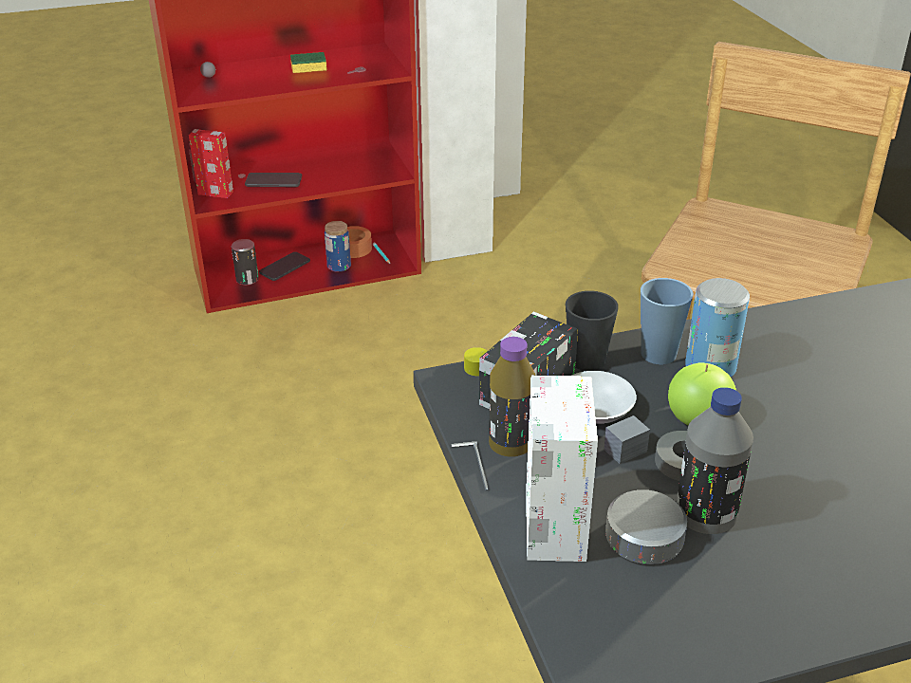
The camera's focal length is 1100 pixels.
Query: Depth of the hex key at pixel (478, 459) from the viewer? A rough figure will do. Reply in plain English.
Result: About 1.3 meters.
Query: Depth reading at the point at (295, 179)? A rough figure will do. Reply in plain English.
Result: It's 3.1 meters away.
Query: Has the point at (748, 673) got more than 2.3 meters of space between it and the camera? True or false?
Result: False.
